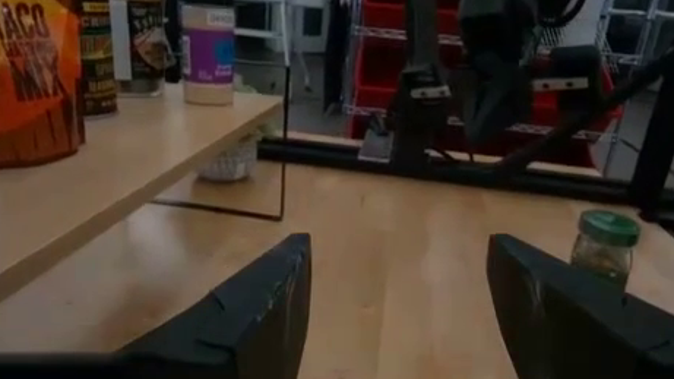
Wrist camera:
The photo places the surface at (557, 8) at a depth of 0.433 m.
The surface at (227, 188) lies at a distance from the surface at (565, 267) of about 0.575 m.
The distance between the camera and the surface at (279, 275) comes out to 0.083 m.
